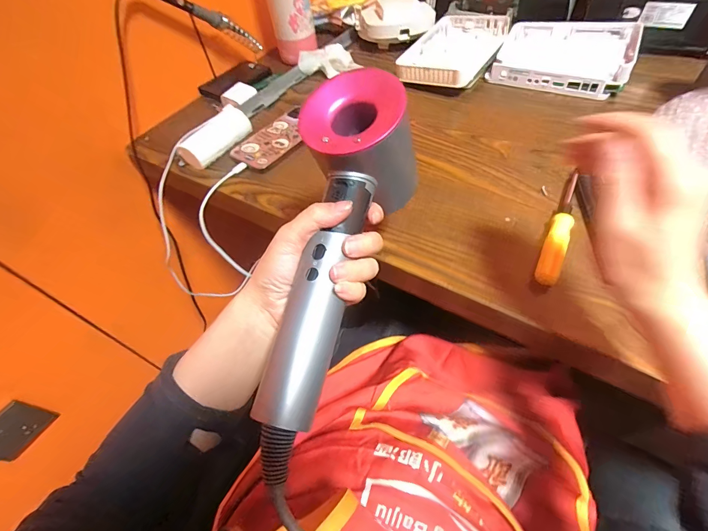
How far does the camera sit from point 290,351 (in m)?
0.211

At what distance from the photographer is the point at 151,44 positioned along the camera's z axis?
47.1cm

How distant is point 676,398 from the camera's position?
198 millimetres

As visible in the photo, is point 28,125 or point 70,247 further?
point 70,247

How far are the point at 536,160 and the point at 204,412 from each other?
447 millimetres

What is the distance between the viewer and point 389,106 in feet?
0.758

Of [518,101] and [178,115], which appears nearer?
[518,101]

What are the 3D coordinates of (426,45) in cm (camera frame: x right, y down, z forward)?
(12.1, -37.0, 57.3)

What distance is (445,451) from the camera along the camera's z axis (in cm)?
34.6

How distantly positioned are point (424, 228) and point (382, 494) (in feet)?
0.838

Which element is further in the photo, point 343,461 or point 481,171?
point 481,171

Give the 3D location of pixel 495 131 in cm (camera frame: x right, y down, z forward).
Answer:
(19.2, -18.2, 46.3)

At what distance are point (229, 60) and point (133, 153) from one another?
0.228m

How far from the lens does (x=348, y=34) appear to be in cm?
64.0

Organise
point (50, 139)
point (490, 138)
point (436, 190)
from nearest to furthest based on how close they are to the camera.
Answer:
point (50, 139), point (436, 190), point (490, 138)

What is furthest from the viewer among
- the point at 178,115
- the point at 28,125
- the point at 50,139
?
the point at 178,115

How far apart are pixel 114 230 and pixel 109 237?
0.014 meters

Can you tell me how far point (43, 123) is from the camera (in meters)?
0.280

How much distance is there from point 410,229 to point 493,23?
0.434 metres

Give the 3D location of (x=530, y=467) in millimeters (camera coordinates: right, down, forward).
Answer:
(182, 209, 353)

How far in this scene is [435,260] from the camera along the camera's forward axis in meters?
0.350

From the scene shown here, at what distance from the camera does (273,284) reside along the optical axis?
0.758ft
